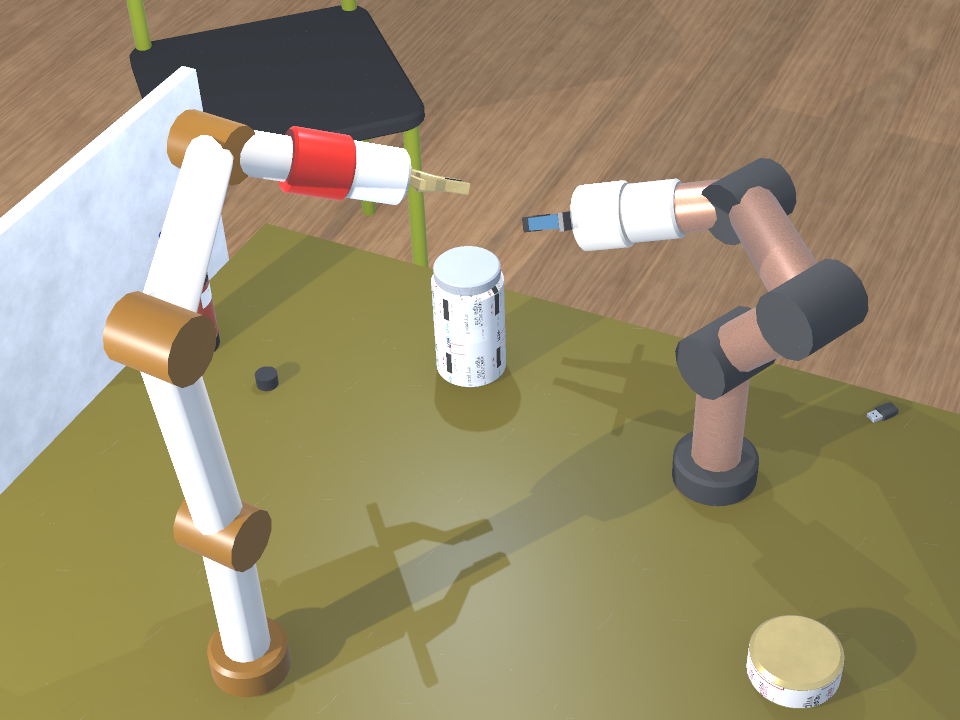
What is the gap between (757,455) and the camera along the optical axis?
157.2cm

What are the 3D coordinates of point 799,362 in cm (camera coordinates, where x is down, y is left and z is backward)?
(0.4, -56.9, -272.7)

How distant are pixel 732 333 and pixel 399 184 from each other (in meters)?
0.34

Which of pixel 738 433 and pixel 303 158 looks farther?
pixel 738 433

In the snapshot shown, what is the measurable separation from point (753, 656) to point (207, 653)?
1.631ft

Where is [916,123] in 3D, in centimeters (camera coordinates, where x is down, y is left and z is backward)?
(-51.0, -94.0, -329.7)

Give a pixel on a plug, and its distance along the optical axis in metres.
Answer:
(883, 412), 1.647 metres

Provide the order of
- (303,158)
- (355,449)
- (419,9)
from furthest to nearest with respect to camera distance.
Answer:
(419,9), (355,449), (303,158)

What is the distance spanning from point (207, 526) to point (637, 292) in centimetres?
172.6

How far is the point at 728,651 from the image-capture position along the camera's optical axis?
1426 mm

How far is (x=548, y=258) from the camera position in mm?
2979

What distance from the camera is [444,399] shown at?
66.90 inches

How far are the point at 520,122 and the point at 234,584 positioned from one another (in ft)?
7.13

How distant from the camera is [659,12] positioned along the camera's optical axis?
370.0 cm

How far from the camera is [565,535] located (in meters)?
1.54

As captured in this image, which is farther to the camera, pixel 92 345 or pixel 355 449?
pixel 92 345

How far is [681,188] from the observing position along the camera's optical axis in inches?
61.96

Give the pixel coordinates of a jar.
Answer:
[469,316]

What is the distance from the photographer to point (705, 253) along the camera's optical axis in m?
2.98
